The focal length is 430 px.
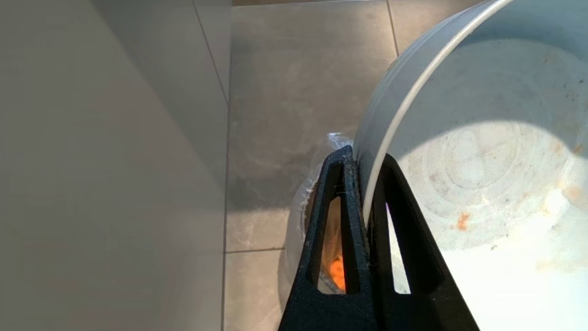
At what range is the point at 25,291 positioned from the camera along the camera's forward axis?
22.2 cm

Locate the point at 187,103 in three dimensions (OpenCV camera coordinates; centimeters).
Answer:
(-12.9, -7.6, 54.0)

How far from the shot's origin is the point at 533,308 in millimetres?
160

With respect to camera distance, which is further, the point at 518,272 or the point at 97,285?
the point at 97,285

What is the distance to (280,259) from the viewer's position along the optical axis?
759 millimetres

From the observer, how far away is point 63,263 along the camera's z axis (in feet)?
0.85

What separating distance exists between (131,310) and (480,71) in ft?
1.03

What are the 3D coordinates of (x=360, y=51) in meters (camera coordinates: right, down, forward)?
(0.149, -0.253, 0.964)

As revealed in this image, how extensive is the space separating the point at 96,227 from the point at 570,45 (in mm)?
290

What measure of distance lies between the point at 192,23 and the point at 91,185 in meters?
0.35

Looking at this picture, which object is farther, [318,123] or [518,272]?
[318,123]

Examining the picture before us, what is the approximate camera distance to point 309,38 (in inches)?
38.74

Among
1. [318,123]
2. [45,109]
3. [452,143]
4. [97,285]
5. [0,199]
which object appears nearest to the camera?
[452,143]

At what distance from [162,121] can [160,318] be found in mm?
192

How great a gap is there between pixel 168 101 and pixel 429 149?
366 mm

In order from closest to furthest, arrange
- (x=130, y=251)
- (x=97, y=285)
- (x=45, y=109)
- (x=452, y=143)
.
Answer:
(x=452, y=143), (x=45, y=109), (x=97, y=285), (x=130, y=251)

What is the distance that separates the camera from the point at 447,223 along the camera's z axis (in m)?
0.17

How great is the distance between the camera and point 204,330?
1.825ft

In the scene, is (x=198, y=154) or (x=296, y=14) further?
(x=296, y=14)

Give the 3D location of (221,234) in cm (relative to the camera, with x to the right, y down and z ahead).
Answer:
(-11.2, 10.7, 67.7)

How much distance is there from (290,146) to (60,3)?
23.56 inches

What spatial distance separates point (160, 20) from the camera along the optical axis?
0.46m

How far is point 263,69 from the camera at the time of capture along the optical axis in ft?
3.11
